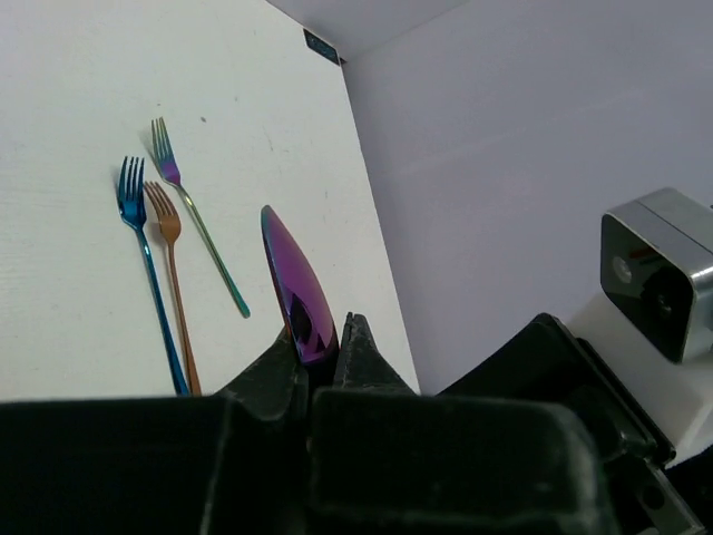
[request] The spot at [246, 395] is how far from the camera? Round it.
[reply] 8 cm
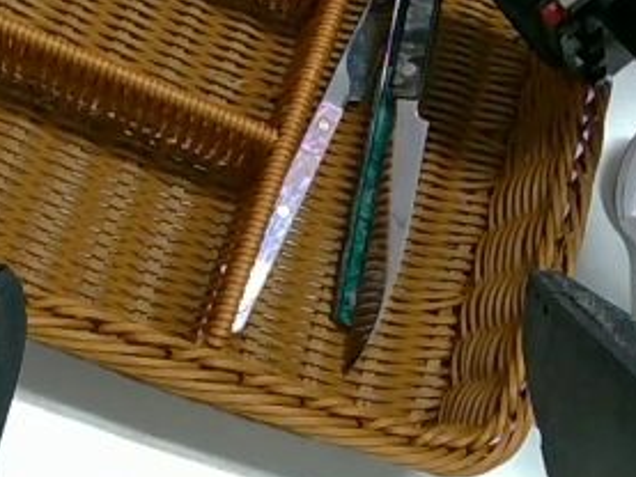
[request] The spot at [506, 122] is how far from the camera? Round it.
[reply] 44 cm
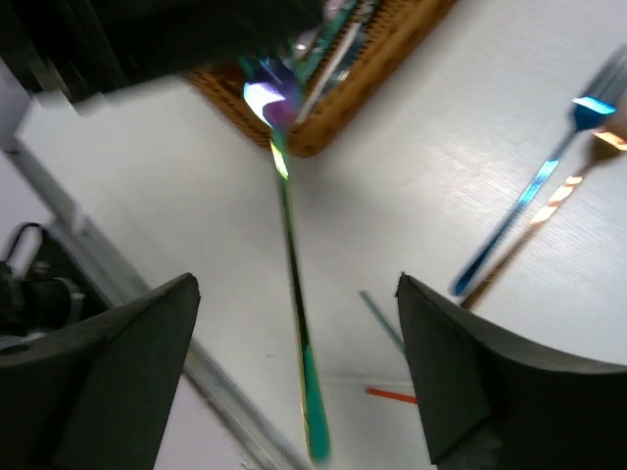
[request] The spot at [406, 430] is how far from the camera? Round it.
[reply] 32 cm
